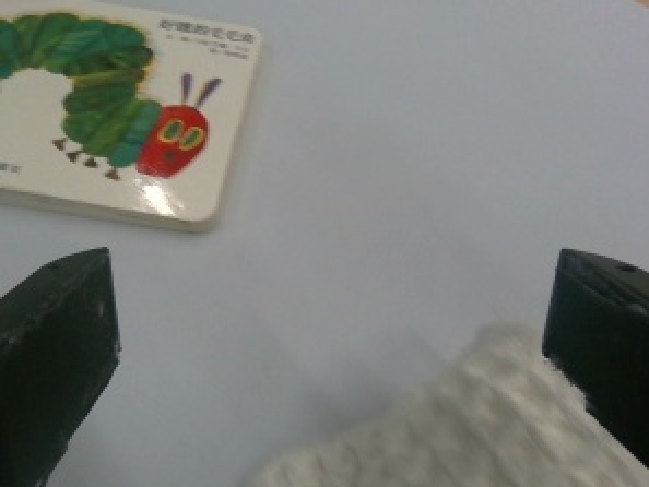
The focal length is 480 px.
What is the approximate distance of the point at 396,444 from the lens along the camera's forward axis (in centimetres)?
16.9

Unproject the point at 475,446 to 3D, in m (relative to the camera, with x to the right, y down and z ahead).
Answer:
(0.052, 0.071, 0.170)

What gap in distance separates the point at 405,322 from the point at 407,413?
35 millimetres

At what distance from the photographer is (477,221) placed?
0.22 m

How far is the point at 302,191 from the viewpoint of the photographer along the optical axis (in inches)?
8.56

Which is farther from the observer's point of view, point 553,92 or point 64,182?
point 553,92

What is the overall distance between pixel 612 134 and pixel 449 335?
0.504ft

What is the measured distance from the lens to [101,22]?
24.0 cm

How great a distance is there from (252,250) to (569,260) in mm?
136

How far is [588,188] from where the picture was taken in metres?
0.24

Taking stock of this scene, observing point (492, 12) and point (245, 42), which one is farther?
point (492, 12)

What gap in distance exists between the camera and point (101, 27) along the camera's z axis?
0.782 feet

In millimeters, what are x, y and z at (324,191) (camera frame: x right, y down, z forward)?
(0, -24, 219)

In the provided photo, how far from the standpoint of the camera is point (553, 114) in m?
0.26

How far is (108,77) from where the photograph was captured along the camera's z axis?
0.22m

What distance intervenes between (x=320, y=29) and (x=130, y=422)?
23.0 centimetres

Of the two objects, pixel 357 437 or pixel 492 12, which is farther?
pixel 492 12
